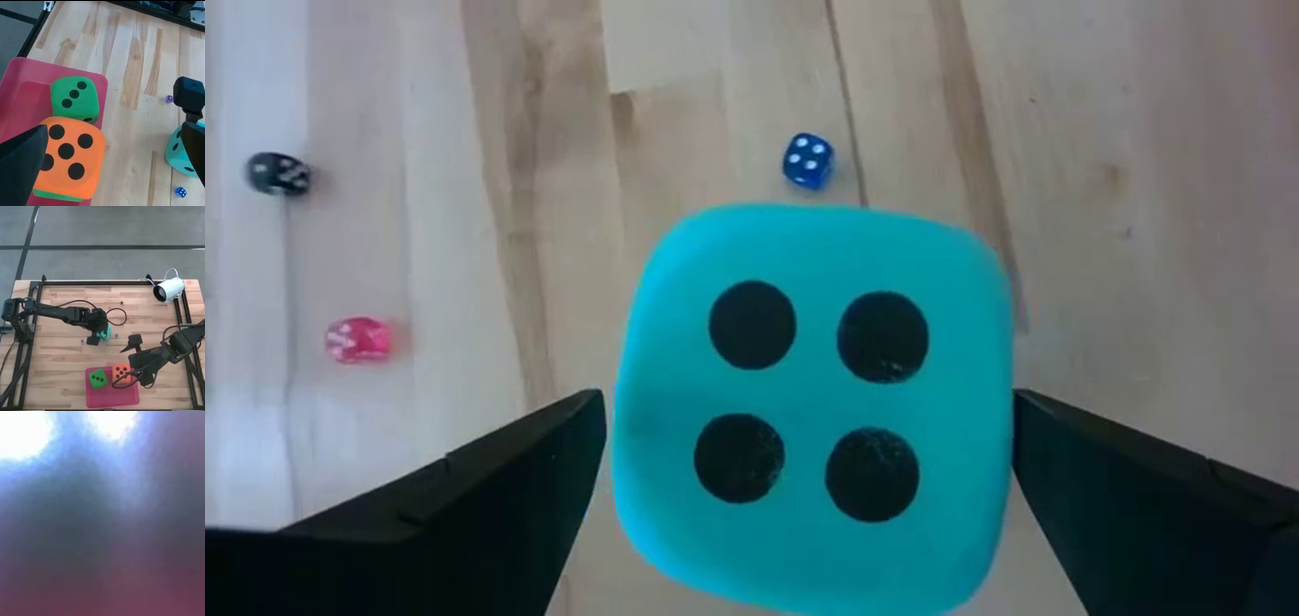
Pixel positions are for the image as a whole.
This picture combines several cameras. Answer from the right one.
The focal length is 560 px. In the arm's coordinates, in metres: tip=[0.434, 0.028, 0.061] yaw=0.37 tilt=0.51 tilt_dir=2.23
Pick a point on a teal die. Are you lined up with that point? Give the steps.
Teal die: at (807, 408)
Spot straight below the gripper: (807, 410)
Error right in the picture ≈ 0.001 m
Error up in the picture ≈ 0.001 m
Picture right, in the arm's axes = (cos(yaw), sin(yaw)) = (cos(0.37), sin(0.37)) = (0.932, 0.362)
Picture up, in the arm's axes = (-sin(yaw), cos(yaw)) = (-0.362, 0.932)
Move = error right * picture right + error up * picture up = 0.001 * (0.932, 0.362) + 0.001 * (-0.362, 0.932) = (0.001, 0.001) m
Goal = tip + move = (0.434, 0.028) + (0.001, 0.001) = (0.435, 0.029) m
Length of the move = sqrt(0.001^2 + 0.001^2) = 0.001 m
Lined up (within 0.02 m)? 0.001 < 0.02, so yes
